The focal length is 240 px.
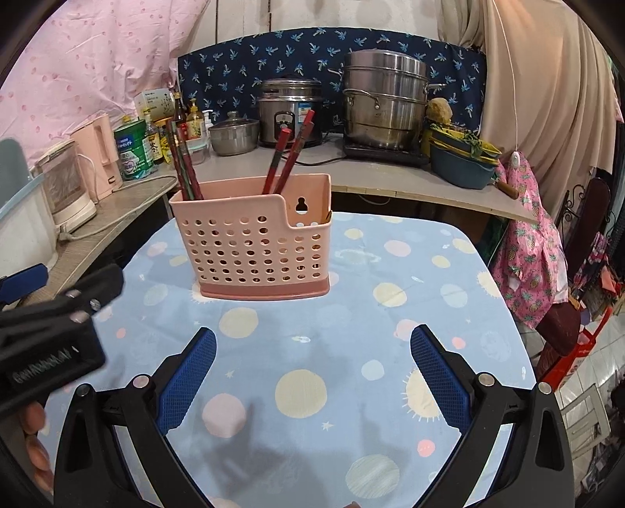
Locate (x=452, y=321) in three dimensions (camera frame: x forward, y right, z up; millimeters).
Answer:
(278, 185, -79)

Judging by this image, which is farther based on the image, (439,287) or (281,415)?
(439,287)

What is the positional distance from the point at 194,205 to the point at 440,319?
1.075ft

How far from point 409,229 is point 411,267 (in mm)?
117

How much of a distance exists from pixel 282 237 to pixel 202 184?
132mm

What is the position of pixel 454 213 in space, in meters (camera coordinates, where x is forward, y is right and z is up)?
(0.634, 0.426, 0.150)

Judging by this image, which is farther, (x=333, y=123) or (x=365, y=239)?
(x=333, y=123)

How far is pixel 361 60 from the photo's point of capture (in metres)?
0.513

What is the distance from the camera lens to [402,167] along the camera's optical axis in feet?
2.243

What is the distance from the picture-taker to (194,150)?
65.4 centimetres

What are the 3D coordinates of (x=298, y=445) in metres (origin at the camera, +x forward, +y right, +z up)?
(0.176, -0.014, -0.168)

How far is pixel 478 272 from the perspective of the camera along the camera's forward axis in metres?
0.353

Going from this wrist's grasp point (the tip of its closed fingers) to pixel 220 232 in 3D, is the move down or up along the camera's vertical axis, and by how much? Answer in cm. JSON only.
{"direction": "up", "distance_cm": 7.0}

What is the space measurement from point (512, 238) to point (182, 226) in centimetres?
90.5

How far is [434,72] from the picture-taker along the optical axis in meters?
0.706

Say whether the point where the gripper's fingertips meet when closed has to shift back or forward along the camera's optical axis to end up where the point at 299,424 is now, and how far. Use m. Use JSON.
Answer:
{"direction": "forward", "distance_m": 0.064}

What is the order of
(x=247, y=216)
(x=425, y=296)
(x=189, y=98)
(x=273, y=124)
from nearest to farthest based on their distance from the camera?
1. (x=247, y=216)
2. (x=425, y=296)
3. (x=273, y=124)
4. (x=189, y=98)

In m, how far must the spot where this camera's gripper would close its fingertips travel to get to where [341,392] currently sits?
0.133

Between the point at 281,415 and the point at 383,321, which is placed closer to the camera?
the point at 281,415

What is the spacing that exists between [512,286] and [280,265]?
82.1cm

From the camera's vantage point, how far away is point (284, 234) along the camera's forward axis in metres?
0.261

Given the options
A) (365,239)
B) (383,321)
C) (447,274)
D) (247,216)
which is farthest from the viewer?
(365,239)

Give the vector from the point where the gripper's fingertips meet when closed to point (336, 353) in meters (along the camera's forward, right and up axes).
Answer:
(0.126, 0.024, -0.064)

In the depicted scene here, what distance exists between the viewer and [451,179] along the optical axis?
60.0 centimetres

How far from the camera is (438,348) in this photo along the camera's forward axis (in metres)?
0.086

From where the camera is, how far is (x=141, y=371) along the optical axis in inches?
8.61

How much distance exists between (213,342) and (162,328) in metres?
0.231
